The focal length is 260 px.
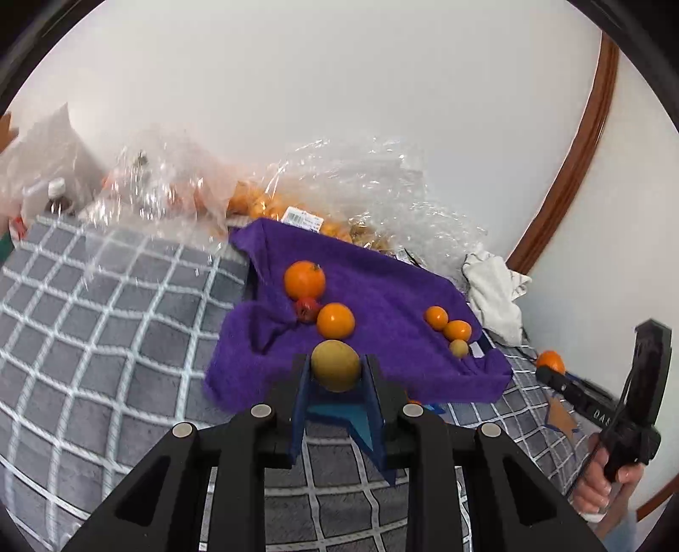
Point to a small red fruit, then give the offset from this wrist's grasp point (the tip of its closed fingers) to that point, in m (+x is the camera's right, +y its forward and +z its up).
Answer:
[307,309], offset (-0.026, 0.107, 0.021)

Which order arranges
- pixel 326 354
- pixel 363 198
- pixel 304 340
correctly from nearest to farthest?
pixel 326 354
pixel 304 340
pixel 363 198

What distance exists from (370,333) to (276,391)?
0.651 feet

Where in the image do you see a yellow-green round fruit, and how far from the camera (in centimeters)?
(335, 365), 11.2 centimeters

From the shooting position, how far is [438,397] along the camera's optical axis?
23.1 cm

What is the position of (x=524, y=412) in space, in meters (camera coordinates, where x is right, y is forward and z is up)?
(0.276, 0.277, -0.172)

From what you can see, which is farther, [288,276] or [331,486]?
[288,276]

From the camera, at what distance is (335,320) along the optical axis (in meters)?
0.231

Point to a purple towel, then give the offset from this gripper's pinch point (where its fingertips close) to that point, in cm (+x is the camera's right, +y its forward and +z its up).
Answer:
(382,297), offset (6.3, 21.5, 3.1)

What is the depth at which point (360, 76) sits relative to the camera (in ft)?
1.069

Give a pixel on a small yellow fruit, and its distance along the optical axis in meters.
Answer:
(458,348), 0.300 meters

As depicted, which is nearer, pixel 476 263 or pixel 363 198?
pixel 363 198

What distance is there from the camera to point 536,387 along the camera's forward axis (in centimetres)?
35.1

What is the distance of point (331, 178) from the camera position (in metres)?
0.406

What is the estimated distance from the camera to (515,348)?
0.445m

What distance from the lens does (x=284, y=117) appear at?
355mm

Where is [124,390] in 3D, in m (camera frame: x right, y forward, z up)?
(-0.138, 0.119, -0.063)

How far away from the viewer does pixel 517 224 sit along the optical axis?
0.592 meters

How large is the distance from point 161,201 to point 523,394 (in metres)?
0.551

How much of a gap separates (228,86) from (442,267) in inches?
20.87

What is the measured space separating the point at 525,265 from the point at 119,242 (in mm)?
901
